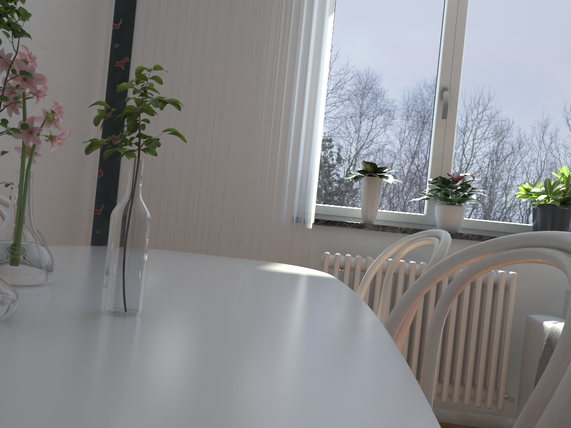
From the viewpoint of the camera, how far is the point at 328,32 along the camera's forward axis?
2.44 metres

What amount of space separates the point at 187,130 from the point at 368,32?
1156mm

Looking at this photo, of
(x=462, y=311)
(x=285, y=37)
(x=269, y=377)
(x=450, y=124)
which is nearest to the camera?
(x=269, y=377)

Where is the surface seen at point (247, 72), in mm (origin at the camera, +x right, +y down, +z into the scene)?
(-194, -765, 2512)

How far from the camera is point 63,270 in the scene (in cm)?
90

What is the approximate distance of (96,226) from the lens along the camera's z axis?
8.74 ft

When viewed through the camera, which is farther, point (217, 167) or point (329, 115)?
point (329, 115)

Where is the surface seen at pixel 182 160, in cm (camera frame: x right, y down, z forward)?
(-52, -32, 251)

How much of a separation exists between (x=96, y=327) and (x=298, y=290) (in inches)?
19.3

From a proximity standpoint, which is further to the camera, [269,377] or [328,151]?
[328,151]

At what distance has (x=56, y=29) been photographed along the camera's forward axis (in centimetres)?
220

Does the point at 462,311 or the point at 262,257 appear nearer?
the point at 462,311

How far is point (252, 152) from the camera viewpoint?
248 centimetres

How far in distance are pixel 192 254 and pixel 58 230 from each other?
119cm

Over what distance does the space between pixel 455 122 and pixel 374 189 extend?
63 centimetres

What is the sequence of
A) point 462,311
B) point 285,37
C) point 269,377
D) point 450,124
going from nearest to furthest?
point 269,377 < point 462,311 < point 285,37 < point 450,124

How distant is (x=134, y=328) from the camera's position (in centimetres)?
52

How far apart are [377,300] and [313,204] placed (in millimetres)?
560

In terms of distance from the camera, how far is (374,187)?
2485 millimetres

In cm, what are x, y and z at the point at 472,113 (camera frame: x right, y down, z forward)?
(102, -59, 269)

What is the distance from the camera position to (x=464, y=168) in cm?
270

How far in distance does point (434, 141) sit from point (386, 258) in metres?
1.55

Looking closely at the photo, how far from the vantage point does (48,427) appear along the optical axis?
0.91ft
